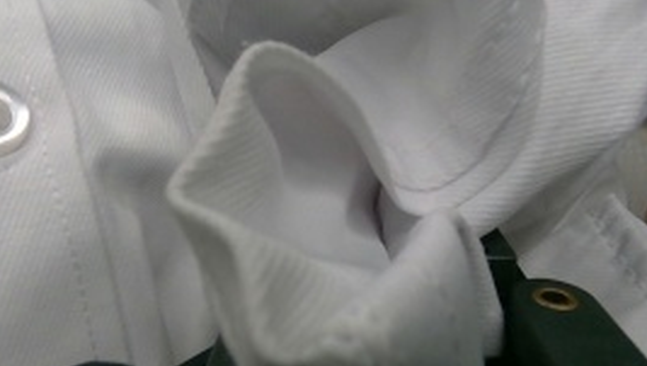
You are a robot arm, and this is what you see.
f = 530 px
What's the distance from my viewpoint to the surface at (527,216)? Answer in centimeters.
9.8
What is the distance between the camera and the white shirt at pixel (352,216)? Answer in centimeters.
8.4
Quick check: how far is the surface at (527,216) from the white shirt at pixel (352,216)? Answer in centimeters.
3.7
